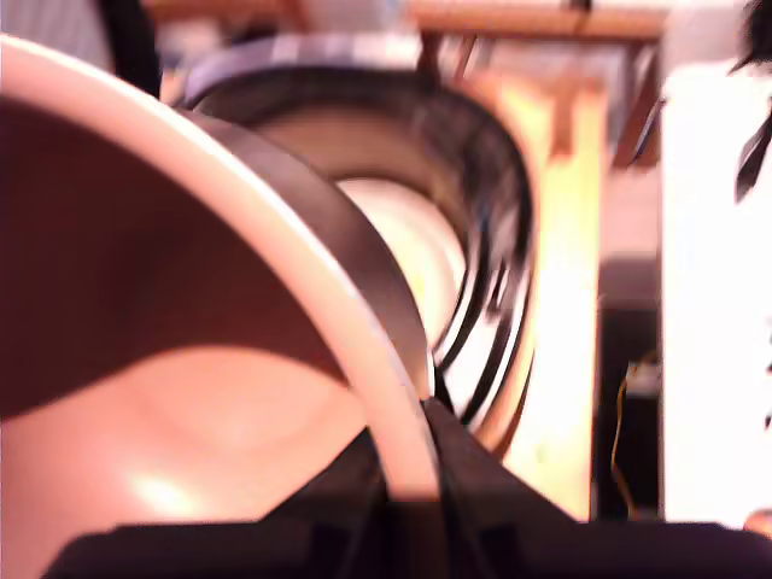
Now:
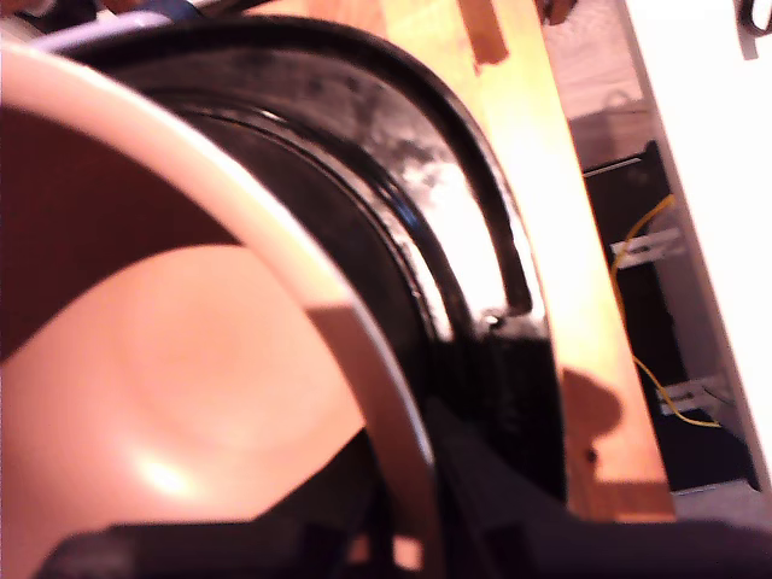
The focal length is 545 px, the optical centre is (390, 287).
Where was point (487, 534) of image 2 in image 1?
on the gripper
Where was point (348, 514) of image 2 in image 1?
on the gripper
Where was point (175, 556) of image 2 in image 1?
on the gripper
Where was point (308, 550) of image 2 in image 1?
on the gripper
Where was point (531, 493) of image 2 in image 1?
on the gripper
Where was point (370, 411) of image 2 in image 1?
moved
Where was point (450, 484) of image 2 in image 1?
on the gripper
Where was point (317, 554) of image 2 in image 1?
on the gripper
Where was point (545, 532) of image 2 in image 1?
on the gripper
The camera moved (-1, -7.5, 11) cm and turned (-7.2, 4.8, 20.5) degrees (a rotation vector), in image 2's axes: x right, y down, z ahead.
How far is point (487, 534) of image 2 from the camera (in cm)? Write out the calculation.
Same point in image 1: it moves with the camera, so can't triangulate
Depth: about 7.3 cm
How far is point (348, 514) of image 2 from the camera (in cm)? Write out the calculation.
Same point in image 1: it moves with the camera, so can't triangulate
Depth: about 8.2 cm
